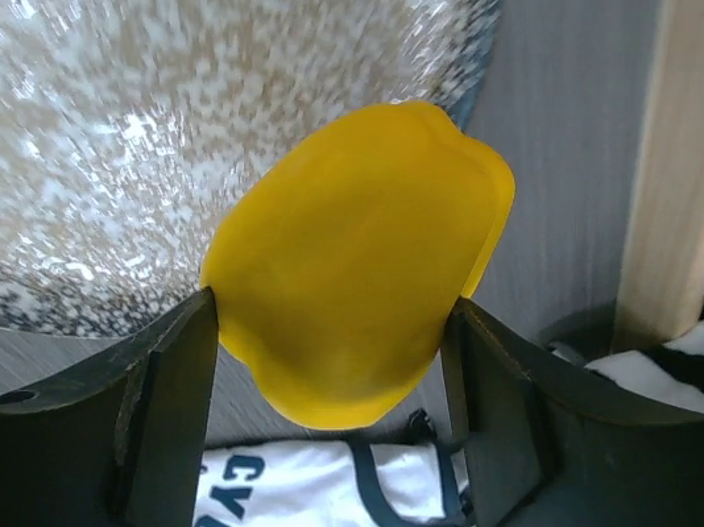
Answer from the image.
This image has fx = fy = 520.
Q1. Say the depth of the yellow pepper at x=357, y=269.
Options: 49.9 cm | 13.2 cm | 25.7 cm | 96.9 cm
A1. 13.2 cm

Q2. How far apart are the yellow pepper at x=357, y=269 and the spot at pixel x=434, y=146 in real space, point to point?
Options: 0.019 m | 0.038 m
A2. 0.038 m

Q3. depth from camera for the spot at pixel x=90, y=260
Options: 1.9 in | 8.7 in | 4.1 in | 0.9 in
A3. 8.7 in

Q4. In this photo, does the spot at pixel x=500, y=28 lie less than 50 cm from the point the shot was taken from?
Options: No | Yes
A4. Yes

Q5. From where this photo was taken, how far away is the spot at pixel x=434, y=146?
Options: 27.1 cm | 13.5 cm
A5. 13.5 cm

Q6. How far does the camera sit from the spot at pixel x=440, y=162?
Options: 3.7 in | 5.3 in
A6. 5.3 in

